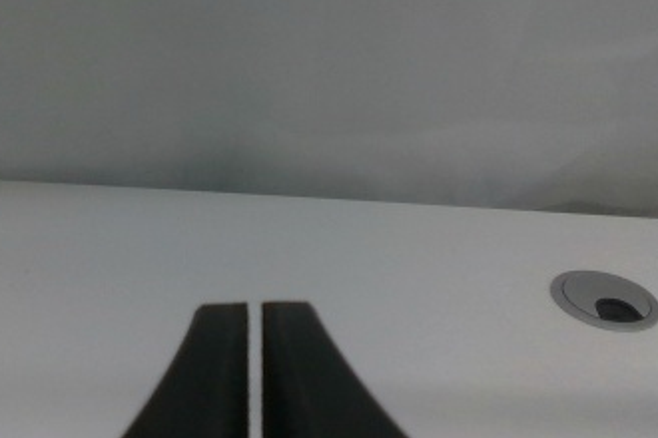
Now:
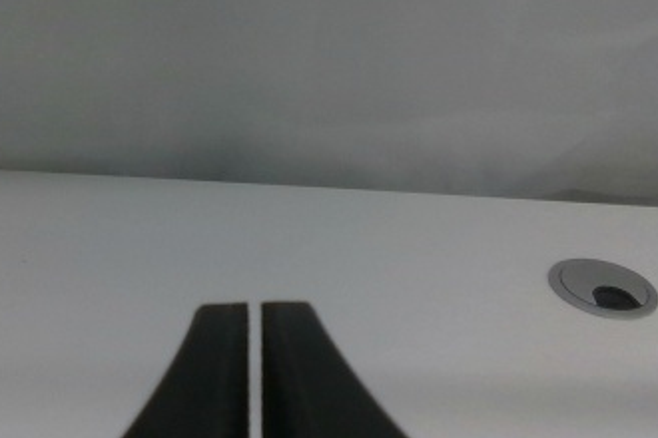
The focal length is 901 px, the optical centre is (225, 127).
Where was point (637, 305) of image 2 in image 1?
[639, 317]
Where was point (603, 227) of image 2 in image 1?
[605, 239]
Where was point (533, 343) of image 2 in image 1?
[534, 354]
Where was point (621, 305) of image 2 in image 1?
[623, 317]
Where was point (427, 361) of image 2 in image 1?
[428, 372]
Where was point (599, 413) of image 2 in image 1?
[600, 424]
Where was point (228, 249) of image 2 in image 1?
[228, 260]
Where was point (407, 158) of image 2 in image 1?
[409, 169]
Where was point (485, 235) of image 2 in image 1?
[486, 247]
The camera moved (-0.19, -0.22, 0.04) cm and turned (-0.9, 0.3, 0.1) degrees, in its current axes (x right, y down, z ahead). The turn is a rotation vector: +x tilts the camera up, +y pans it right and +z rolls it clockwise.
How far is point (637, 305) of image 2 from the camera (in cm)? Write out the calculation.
Match in image 1: (639, 317)
Lens distortion: small
With the camera's turn undone = (639, 317) rotated by (0.9, -0.3, -0.1) degrees = (632, 301)
Disparity in x = 632 - 637 = -5 px, too small to triangulate
Depth ≈ 48.7 cm
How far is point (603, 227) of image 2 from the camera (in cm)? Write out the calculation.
Match in image 1: (605, 239)
Lens distortion: small
With the camera's turn undone = (605, 239) rotated by (0.9, -0.3, -0.1) degrees = (599, 224)
Disparity in x = 599 - 603 = -4 px, too small to triangulate
Depth ≈ 56.7 cm
